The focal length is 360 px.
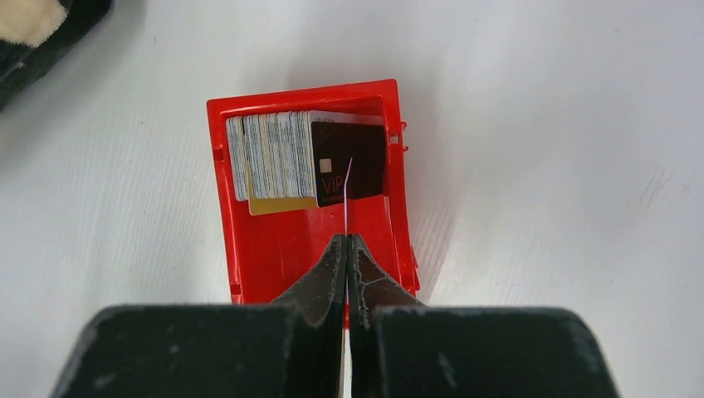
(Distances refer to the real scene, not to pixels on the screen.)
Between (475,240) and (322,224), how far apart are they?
12.5cm

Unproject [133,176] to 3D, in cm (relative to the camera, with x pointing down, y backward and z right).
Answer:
(-2.1, -31.5, -19.2)

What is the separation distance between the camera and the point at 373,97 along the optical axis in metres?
0.213

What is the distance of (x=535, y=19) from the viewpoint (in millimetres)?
263

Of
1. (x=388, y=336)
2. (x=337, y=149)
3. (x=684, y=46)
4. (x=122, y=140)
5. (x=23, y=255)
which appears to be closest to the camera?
(x=388, y=336)

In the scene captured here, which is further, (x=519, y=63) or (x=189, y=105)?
(x=189, y=105)

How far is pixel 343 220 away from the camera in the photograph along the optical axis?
300 mm

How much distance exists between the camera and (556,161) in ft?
0.900

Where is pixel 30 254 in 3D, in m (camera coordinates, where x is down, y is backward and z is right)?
(0.051, -0.336, -0.302)

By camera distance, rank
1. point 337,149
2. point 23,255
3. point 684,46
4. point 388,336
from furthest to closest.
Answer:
point 23,255 > point 684,46 > point 337,149 > point 388,336

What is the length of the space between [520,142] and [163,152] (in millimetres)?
295

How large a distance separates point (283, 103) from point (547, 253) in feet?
0.760

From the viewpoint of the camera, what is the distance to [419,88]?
0.914 feet

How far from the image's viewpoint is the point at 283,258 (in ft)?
0.989

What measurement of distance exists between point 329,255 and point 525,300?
0.786ft

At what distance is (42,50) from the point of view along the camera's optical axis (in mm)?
258

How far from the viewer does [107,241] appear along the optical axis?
32.6 cm

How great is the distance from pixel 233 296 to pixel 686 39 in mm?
364

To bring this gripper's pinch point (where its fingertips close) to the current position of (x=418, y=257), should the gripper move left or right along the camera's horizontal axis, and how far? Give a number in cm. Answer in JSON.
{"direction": "right", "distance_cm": 5.8}

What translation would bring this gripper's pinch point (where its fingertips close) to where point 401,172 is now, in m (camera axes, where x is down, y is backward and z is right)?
(-0.034, -0.074, 0.033)

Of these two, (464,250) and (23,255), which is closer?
(464,250)

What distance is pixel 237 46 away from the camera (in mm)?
289

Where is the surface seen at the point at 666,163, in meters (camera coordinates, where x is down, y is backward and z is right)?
(-0.027, -0.266, 0.236)

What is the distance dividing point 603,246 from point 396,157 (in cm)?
19.0

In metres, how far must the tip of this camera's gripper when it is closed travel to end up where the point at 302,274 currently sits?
0.171

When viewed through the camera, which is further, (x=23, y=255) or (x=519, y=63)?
(x=23, y=255)

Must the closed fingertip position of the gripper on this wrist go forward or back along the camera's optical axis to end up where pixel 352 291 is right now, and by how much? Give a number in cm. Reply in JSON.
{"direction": "back", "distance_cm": 6.1}
